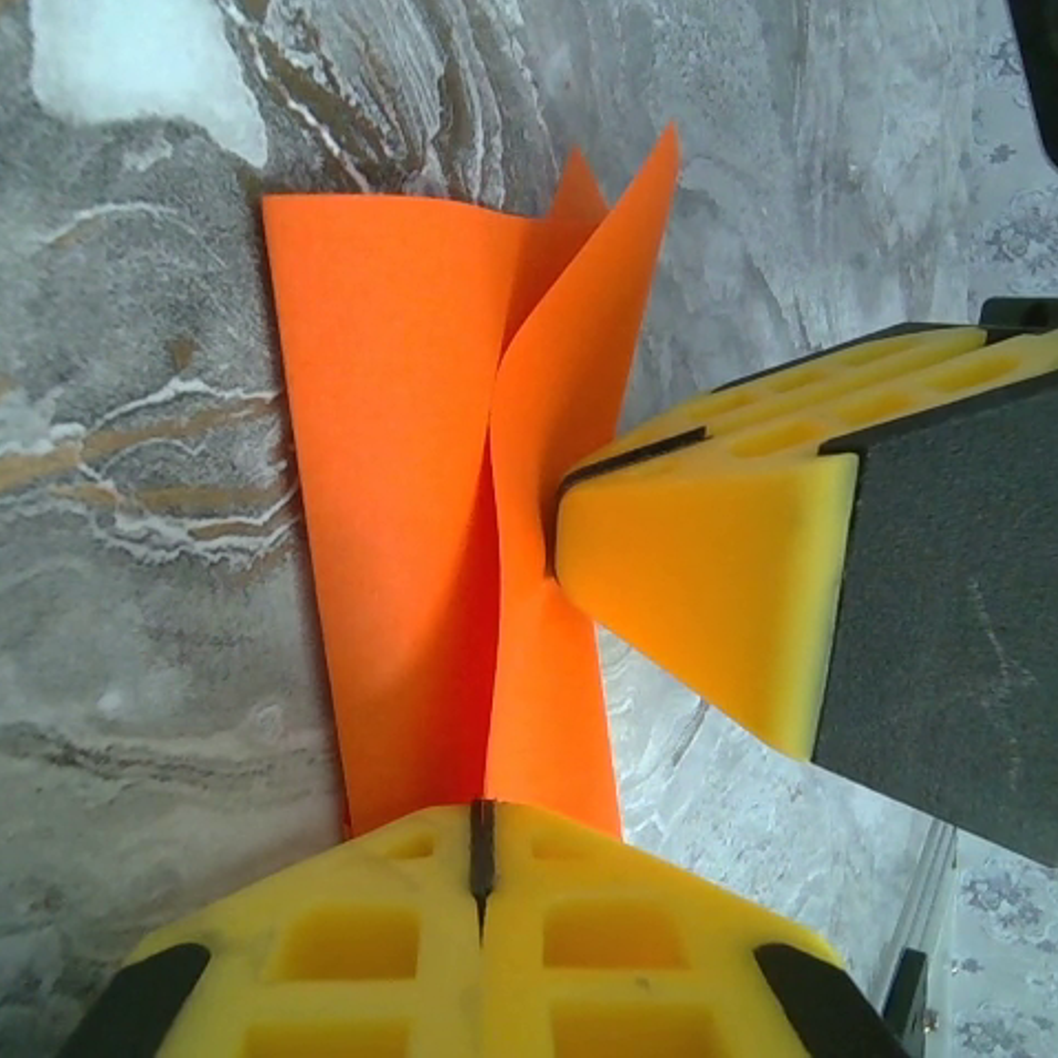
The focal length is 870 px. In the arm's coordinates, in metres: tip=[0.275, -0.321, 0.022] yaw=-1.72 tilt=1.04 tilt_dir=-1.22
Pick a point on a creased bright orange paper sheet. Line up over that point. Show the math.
Creased bright orange paper sheet: pixel (460, 339)
Where the gripper would land: (406, 835)
Gap right in the image ~ 0.002 m
Gap up in the image ~ 0.056 m
Image right, in the arm's axes = (cos(yaw), sin(yaw)) = (cos(-1.72), sin(-1.72)) = (-0.149, -0.989)
Image up, in the arm's axes = (-sin(yaw), cos(yaw)) = (0.989, -0.149)
Move = gap right * image right + gap up * image up = 0.002 * (-0.149, -0.989) + 0.056 * (0.989, -0.149) = (0.055, -0.010) m
Target = tip + move = (0.275, -0.321) + (0.055, -0.010) = (0.330, -0.331) m
Distance to move = sqrt(0.055**2 + (-0.010)**2) = 0.056 m
Lined up before moving (within 0.02 m)? 0.056 >= 0.02, so no
